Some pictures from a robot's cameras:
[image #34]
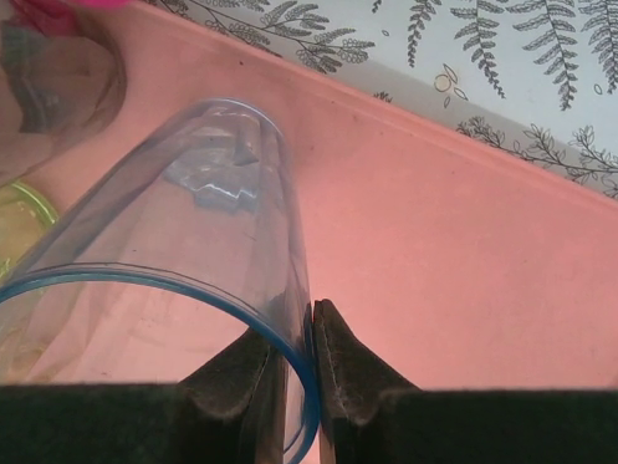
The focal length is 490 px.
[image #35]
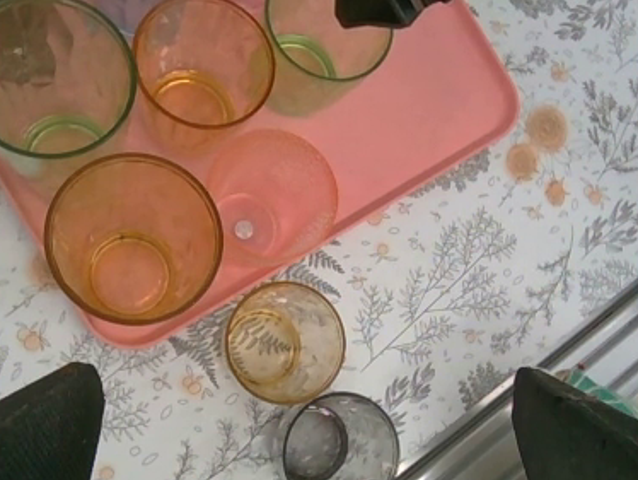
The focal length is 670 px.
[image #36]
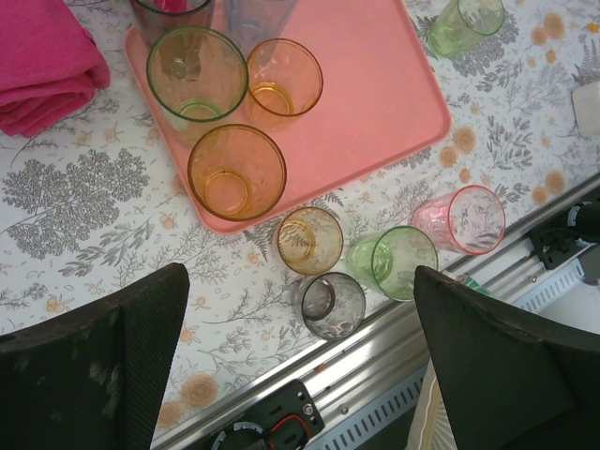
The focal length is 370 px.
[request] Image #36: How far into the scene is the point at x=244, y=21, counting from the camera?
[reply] 37.0 centimeters
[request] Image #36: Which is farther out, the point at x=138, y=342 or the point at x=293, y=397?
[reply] the point at x=293, y=397
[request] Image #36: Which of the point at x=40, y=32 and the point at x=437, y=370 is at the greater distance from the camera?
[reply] the point at x=40, y=32
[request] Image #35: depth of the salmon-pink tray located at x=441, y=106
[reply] 54.3 centimeters
